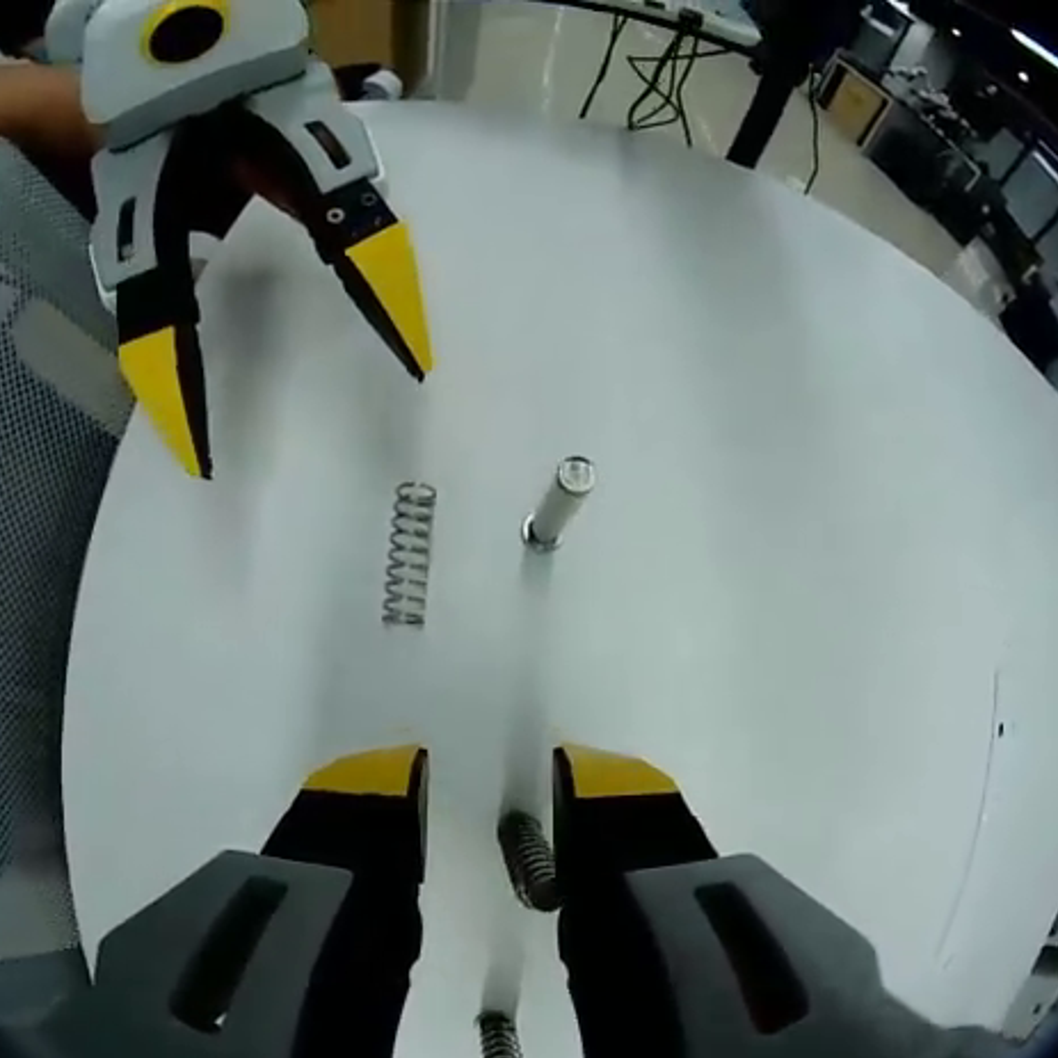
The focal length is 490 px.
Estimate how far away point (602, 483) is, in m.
0.195
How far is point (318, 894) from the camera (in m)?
0.053
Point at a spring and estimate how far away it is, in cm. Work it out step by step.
Pixel: (412, 526)
Edges: (403, 624), (416, 483)
Span in the image = √((416 - 403)² + (624 - 483)²) = 142 px
Actual span ≈ 5.5 cm
Depth = focal length × actual span / span in the image = 490 × 5.5 / 142 = 19.0 cm
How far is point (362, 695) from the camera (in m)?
0.166
